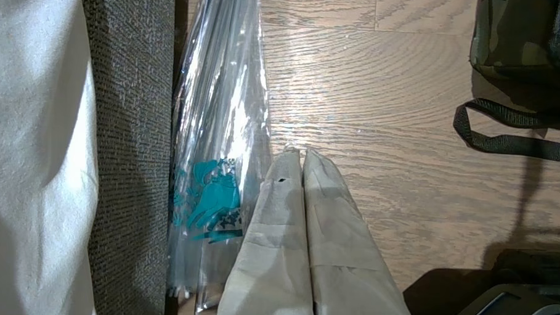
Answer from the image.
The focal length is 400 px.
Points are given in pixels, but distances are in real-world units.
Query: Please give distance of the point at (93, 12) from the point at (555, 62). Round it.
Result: 17 inches
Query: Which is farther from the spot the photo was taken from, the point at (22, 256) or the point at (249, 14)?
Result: The point at (249, 14)
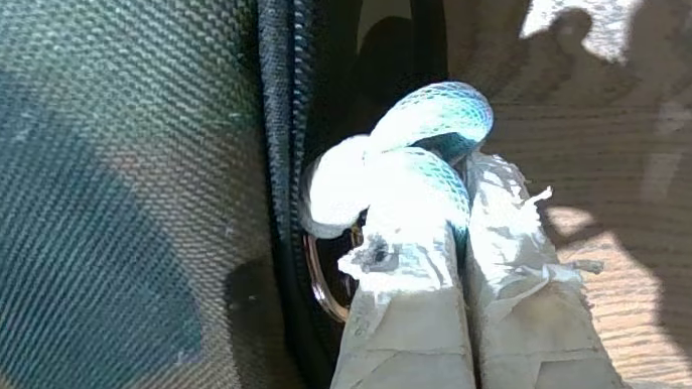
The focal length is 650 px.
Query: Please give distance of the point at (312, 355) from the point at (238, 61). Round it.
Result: 2 inches
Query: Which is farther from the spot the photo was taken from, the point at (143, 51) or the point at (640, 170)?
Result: The point at (640, 170)
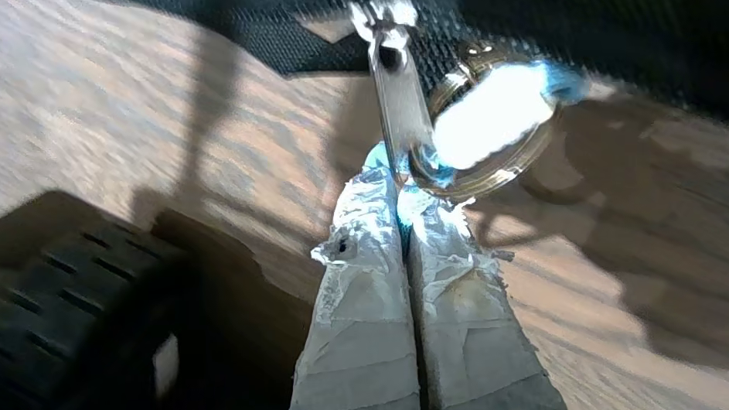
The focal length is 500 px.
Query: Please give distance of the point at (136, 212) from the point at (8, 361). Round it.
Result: 5 inches
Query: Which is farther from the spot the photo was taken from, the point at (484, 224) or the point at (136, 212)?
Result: The point at (136, 212)
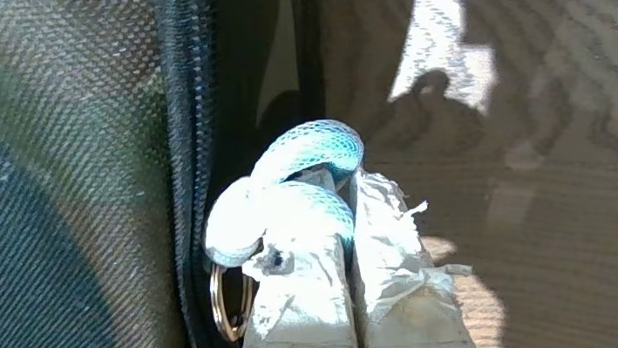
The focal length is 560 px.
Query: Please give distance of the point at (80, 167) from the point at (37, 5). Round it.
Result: 1 inch
